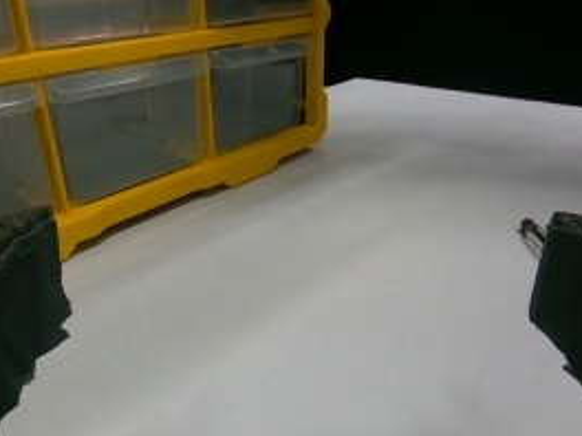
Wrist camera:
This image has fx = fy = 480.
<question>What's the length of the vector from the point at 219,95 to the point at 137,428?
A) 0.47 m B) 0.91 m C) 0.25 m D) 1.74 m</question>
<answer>C</answer>
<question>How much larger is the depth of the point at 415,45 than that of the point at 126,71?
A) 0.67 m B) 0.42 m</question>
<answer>B</answer>
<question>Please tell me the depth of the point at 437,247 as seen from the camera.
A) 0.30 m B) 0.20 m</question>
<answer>A</answer>
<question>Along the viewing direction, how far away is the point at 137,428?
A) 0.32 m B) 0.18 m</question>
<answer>B</answer>
